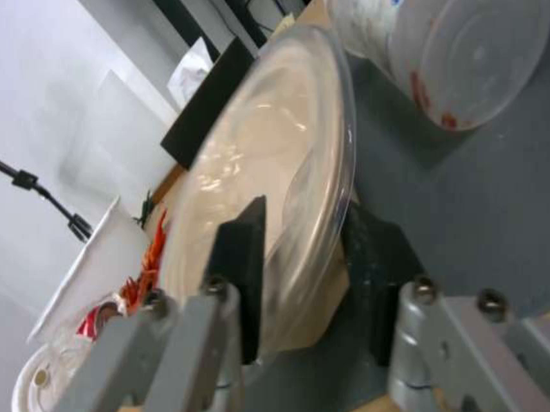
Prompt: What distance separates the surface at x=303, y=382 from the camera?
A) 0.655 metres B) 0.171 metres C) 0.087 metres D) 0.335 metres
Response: B

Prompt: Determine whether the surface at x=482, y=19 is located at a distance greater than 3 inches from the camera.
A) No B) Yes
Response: B

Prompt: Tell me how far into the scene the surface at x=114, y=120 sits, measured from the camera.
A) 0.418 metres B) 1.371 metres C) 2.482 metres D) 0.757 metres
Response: D

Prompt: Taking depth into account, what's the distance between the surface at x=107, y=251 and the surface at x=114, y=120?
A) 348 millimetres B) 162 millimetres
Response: A

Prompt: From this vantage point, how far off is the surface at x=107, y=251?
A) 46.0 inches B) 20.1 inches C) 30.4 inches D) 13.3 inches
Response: B

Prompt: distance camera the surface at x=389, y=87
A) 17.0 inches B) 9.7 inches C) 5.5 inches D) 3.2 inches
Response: B

